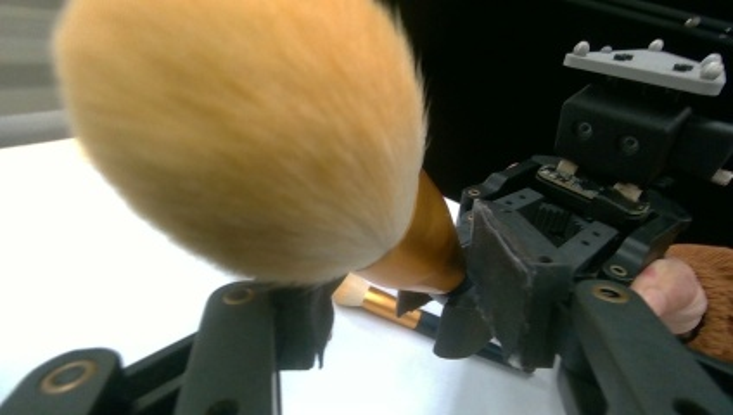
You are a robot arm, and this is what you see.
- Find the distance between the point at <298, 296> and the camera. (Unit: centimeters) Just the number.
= 7.3
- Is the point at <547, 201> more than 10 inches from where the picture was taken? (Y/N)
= N.
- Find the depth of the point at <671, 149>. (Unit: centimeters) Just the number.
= 15.0
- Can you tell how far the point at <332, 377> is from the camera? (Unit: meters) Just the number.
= 0.246
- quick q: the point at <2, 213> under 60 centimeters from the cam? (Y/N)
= Y.
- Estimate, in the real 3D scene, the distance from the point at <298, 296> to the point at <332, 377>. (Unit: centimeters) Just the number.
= 19.8
